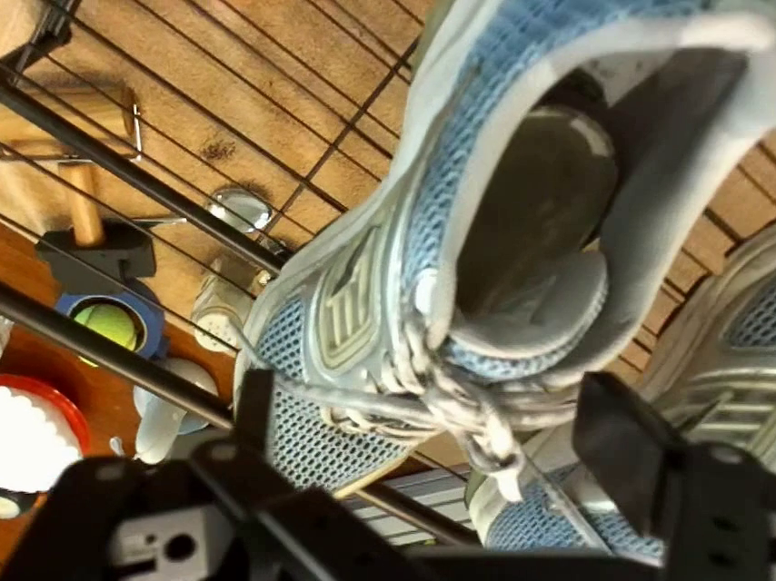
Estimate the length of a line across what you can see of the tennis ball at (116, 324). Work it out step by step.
Real size ≈ 5.6 cm
Edge pixels: (86, 307), (136, 335)
Size in the image = √((136 - 86)² + (335 - 307)²) = 57 px
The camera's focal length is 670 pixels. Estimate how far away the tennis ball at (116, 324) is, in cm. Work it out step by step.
Depth = focal length · real size / size in the image = 670 · 5.6 / 57 = 65.8 cm
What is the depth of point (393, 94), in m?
0.546
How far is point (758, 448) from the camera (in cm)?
24.4
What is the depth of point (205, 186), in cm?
59.7
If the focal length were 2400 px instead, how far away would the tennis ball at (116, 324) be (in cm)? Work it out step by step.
Depth = focal length · real size / size in the image = 2400 · 5.6 / 57 = 235.8 cm
